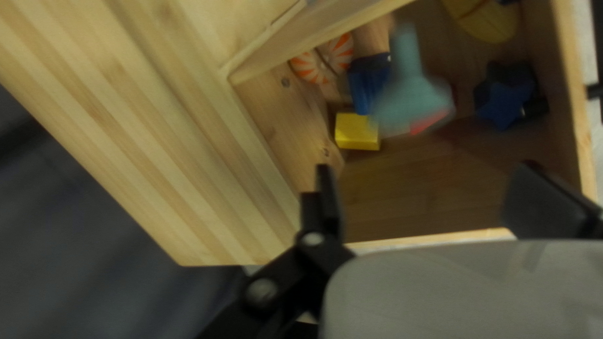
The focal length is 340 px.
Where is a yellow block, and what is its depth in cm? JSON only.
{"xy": [357, 132], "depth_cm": 31.5}
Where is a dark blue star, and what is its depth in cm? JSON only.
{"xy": [505, 100], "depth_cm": 25.3}
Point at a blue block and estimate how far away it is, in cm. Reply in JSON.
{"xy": [366, 82], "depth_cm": 28.0}
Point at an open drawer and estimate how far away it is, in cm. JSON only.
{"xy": [573, 100], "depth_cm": 14.7}
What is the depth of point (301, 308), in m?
0.097
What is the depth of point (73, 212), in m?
0.496
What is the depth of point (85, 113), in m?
0.236
